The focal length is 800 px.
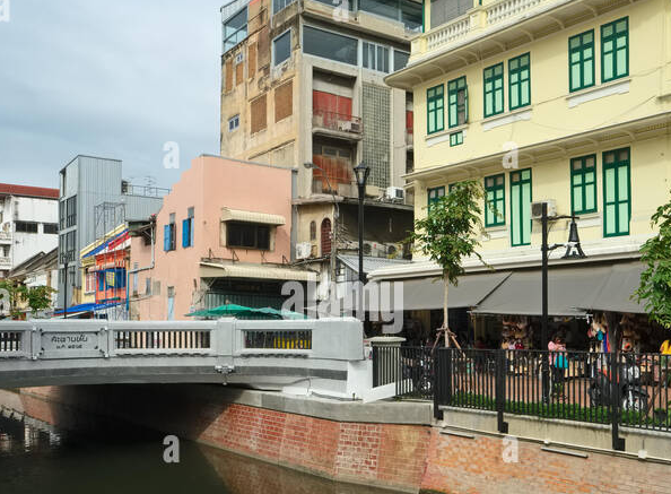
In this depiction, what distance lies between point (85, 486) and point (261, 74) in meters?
31.1

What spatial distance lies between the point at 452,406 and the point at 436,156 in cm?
1281

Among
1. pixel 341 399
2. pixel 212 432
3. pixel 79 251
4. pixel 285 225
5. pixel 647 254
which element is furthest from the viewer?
pixel 79 251

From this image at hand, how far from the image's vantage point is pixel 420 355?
63.6 ft

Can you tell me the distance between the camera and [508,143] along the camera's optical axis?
83.6 ft

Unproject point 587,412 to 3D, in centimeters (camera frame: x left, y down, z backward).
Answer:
(-463, 303, -1430)

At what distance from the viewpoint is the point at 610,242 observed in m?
22.3

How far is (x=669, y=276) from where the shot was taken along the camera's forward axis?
1417cm

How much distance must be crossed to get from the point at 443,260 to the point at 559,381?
6.06 m

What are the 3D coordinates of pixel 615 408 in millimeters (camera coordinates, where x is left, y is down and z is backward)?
(-4820, 2788, -13437)

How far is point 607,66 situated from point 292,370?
40.3 feet

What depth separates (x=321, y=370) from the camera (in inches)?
825

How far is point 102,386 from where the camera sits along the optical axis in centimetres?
2987

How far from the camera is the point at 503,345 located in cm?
2431

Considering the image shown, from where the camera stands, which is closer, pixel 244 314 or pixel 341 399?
pixel 341 399

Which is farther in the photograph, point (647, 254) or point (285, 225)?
point (285, 225)

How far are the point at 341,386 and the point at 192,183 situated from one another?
2031 centimetres

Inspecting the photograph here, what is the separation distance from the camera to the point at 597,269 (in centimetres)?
2151

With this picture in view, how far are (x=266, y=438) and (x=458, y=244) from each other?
725 cm

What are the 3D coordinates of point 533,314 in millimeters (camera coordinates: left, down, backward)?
(-5535, 1923, -22134)

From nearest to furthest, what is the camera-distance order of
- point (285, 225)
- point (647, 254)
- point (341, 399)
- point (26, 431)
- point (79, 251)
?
point (647, 254), point (341, 399), point (26, 431), point (285, 225), point (79, 251)

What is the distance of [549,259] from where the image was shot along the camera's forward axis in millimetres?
23128

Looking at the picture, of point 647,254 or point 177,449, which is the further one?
point 177,449
